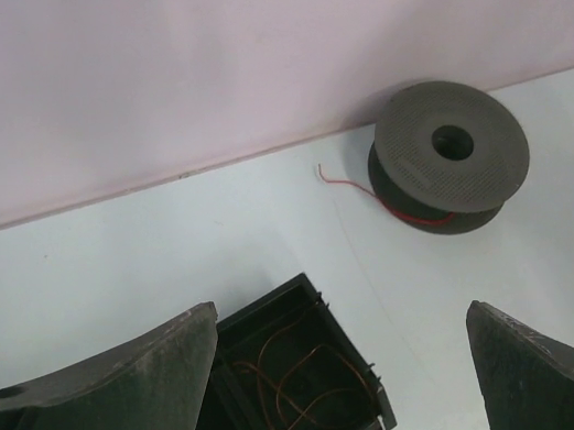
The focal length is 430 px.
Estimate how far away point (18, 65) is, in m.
0.362
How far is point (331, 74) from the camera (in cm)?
51.9
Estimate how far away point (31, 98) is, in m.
0.392
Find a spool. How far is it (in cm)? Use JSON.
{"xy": [448, 153], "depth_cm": 56.6}
